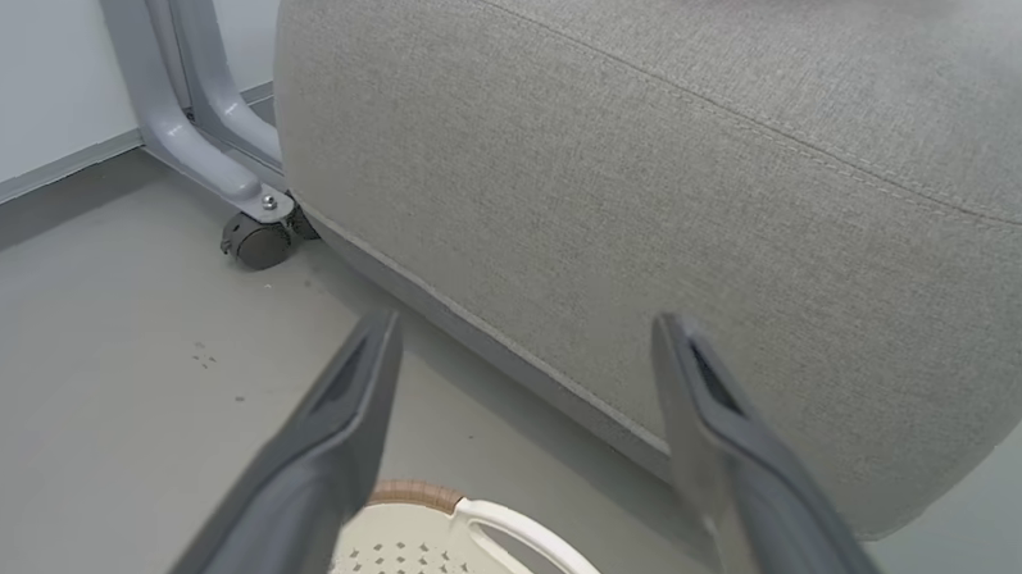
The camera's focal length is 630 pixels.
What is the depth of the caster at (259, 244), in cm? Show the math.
Actual size ≈ 6.2 cm
Endpoints: (222, 234), (286, 252)
Size in the image = √((286 − 222)² + (252 − 234)²) = 66 px
Depth = focal length × actual size ÷ size in the image = 630 × 6.2 ÷ 66 = 59.2 cm
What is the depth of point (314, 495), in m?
0.072
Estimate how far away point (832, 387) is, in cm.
31.7
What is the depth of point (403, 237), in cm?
46.6
